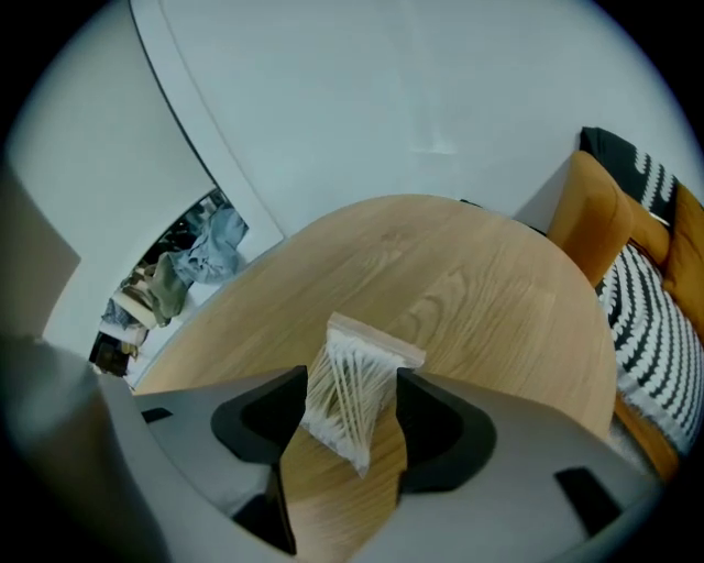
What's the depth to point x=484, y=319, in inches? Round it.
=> Close to 5 in.
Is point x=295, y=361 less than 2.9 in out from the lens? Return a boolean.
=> false
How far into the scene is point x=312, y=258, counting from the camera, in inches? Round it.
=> It's about 10 in away.
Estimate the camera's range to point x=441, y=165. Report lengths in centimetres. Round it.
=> About 79 cm from the camera.
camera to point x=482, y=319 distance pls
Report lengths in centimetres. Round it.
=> Looks like 12 cm.
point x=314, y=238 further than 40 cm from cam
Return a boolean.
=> false
